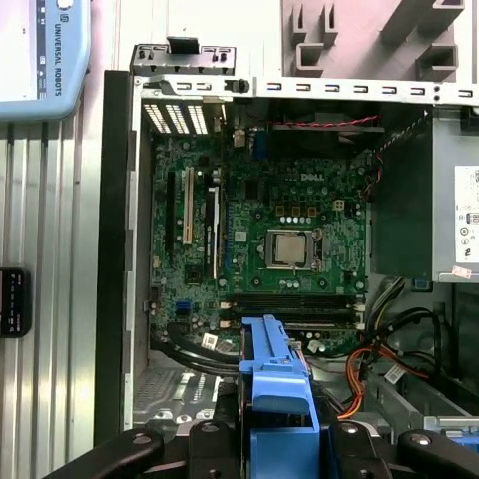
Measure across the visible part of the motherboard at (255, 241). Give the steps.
Physical size ≈ 24.1 cm
Edge pixels: (153, 240), (365, 244)
Apparent size = √((365 − 153)² + (244 − 240)²) = 212 px
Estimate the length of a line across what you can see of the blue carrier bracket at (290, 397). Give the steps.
Physical size ≈ 1.8 cm
Edge pixels: (253, 401), (311, 395)
Apparent size = √((311 − 253)² + (401 − 395)²) = 58 px
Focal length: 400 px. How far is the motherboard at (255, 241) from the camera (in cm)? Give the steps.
Distance from the camera = focal length × physical size ÷ apparent size = 400 × 24.1 ÷ 212 = 45.5 cm
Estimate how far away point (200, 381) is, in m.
0.40
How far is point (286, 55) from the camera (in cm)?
46.5
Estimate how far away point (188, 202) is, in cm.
43.4
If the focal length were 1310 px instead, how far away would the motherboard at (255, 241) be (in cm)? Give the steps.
Distance from the camera = focal length × physical size ÷ apparent size = 1310 × 24.1 ÷ 212 = 148.9 cm
